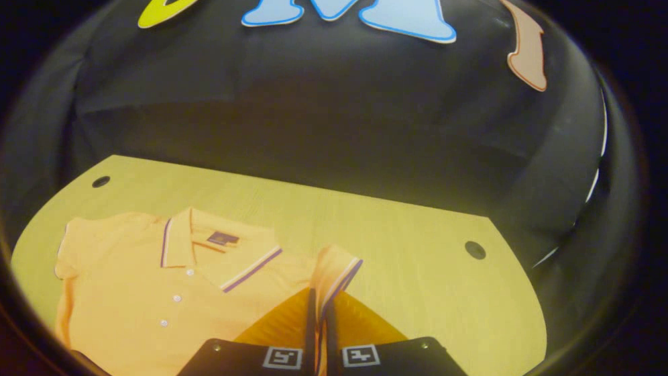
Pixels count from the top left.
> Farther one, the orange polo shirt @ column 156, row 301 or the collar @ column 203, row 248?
collar
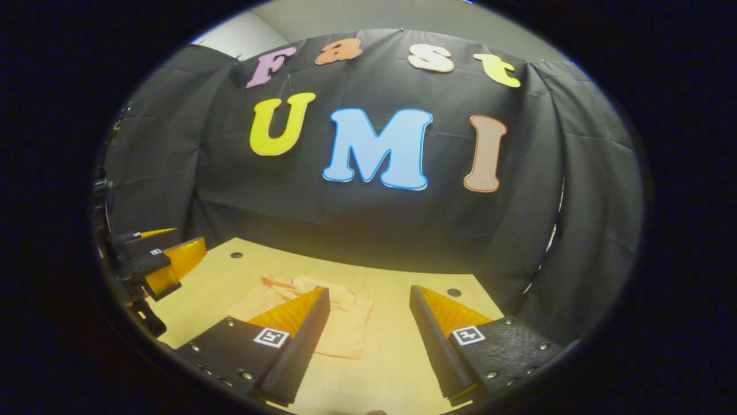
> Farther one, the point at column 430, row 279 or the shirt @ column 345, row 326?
point at column 430, row 279
